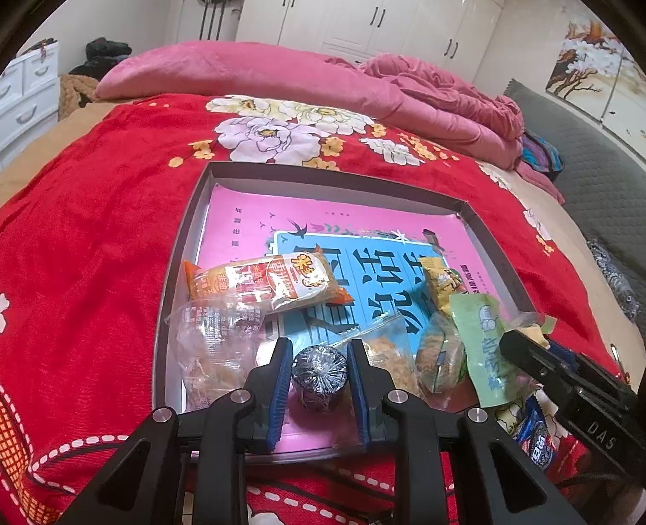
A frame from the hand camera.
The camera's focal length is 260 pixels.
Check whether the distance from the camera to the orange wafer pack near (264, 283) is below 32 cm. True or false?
true
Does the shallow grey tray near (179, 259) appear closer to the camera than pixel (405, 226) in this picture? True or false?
true
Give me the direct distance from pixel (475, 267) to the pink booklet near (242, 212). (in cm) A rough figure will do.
24 cm
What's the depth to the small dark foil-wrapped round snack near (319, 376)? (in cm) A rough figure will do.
10 cm
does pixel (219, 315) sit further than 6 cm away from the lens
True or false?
true
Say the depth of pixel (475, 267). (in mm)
255 mm
